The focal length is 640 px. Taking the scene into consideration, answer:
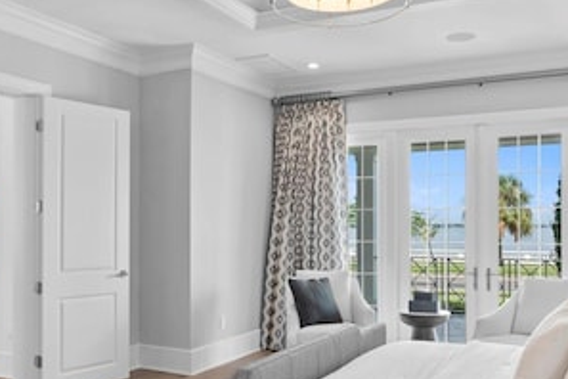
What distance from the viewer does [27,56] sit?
14.6ft

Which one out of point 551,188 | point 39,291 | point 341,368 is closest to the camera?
point 341,368

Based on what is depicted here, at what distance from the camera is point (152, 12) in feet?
14.1

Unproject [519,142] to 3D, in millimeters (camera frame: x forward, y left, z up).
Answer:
(5446, -2003, 394)

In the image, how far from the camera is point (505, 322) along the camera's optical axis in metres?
4.40

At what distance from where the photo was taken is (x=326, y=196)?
19.5 feet

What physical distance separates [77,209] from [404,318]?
8.44 feet

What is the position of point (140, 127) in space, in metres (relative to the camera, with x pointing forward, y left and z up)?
(5.44, 1.22, 0.52)

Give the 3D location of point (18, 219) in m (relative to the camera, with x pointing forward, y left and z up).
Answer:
(4.65, 1.95, -0.22)

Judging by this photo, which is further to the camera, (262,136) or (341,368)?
(262,136)

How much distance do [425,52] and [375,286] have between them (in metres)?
2.17

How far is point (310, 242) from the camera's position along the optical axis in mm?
5954

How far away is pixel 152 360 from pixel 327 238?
1.91 m

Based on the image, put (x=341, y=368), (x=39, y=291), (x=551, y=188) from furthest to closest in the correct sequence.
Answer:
(x=551, y=188)
(x=39, y=291)
(x=341, y=368)

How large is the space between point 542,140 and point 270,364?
13.1 feet

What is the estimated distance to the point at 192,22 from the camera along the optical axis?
14.7 ft

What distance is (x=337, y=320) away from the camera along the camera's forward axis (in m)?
4.96

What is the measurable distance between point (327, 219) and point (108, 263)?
81.7 inches

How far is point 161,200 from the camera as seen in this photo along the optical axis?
5.32 m

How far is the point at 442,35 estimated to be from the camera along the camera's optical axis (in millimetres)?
4776

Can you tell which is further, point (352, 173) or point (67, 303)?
point (352, 173)

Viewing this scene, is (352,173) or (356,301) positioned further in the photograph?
(352,173)

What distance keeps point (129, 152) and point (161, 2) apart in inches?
57.4
